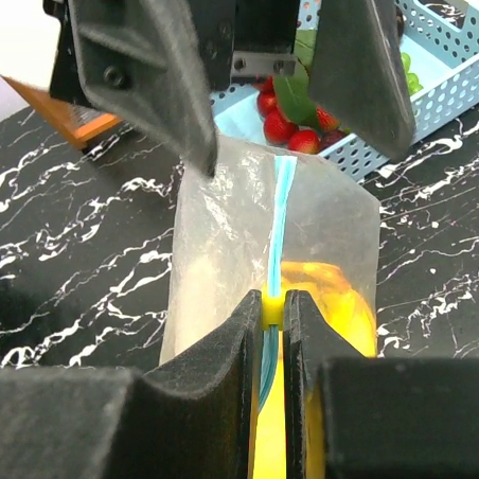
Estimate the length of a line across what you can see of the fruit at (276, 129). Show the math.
Physical size ≈ 3.3 cm
Edges: (266, 120), (288, 139)
Size in the image = √((288 - 266)² + (139 - 120)²) = 29 px
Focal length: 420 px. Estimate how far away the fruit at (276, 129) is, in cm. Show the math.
Depth = focal length × physical size / size in the image = 420 × 3.3 / 29 = 47.8 cm
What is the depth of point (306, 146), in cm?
43.1
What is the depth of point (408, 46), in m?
0.509
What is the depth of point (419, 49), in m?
0.503
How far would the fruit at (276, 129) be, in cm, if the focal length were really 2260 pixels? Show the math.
Depth = focal length × physical size / size in the image = 2260 × 3.3 / 29 = 257.2 cm
